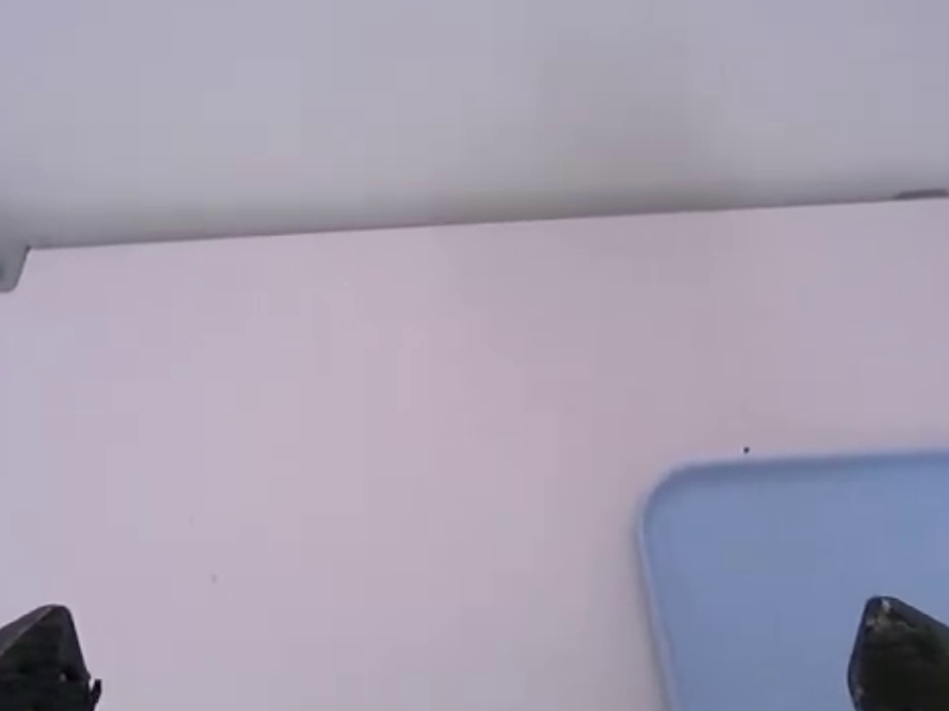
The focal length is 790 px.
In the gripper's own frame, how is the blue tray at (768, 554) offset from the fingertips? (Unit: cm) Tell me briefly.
It's 13.0 cm right, 15.3 cm down and 20.0 cm forward.
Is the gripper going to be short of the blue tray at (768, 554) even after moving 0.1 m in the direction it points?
yep
